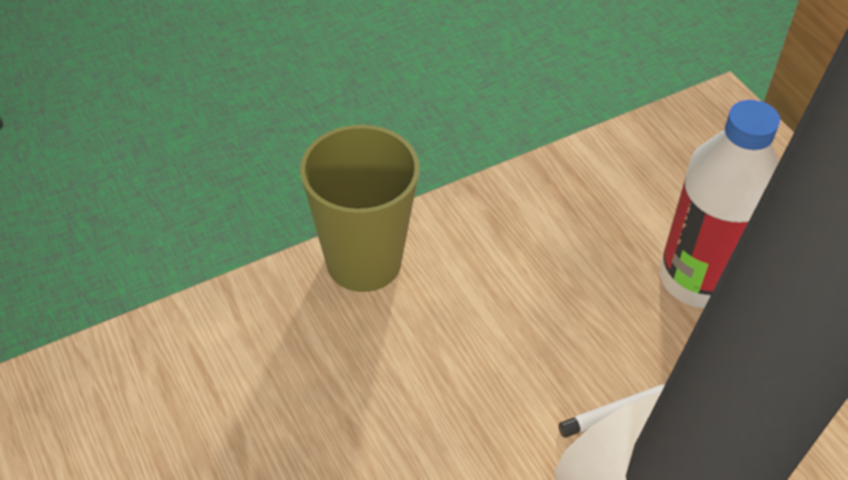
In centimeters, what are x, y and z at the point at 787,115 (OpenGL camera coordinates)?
(32.0, 11.0, -98.6)

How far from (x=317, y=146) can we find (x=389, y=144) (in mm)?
48

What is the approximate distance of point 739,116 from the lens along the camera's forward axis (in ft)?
2.193

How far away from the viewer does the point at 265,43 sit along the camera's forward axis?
218.6cm

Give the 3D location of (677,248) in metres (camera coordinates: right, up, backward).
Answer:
(0.169, -0.006, -0.747)

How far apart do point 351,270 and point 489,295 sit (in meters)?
0.099

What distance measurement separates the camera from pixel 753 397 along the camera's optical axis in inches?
17.41

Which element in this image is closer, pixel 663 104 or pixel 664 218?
pixel 664 218

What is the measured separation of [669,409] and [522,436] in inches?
8.77

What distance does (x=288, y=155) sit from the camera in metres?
1.999

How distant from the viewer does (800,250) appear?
15.36 inches

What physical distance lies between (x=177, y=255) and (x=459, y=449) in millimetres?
1235

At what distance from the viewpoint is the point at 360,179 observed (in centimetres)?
76.8

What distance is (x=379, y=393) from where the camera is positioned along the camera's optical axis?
72.4cm

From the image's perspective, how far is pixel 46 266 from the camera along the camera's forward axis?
6.016ft

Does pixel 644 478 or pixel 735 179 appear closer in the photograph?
pixel 644 478

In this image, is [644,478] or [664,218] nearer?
[644,478]

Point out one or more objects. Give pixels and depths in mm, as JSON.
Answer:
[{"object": "bottle", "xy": [718, 201], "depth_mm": 690}]
